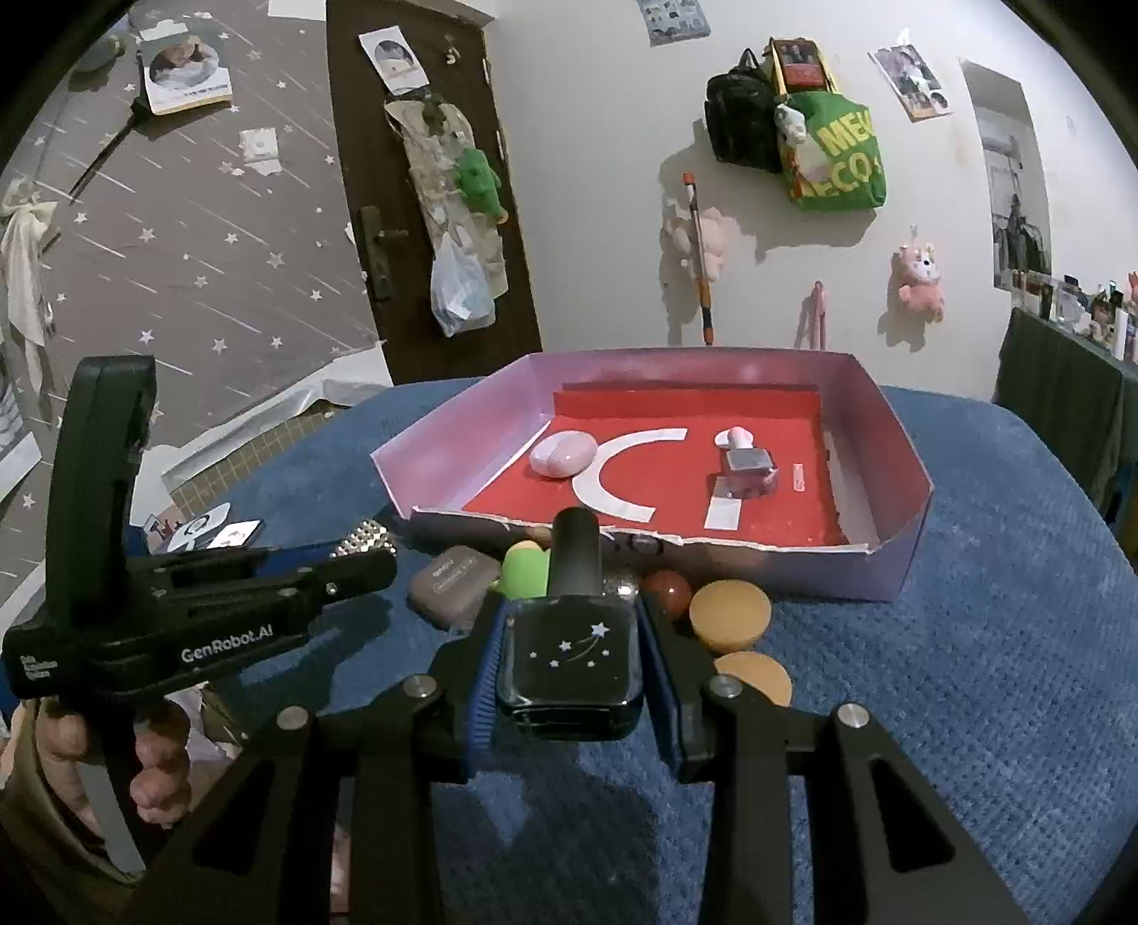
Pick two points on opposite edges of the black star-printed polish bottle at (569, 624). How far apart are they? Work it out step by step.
True size ≈ 3.3 cm
Endpoints: (506, 624), (636, 624)
Size in the image = 636 - 506 = 130 px
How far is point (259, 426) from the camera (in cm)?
68.5
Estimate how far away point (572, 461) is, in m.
0.332
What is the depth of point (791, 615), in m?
0.188
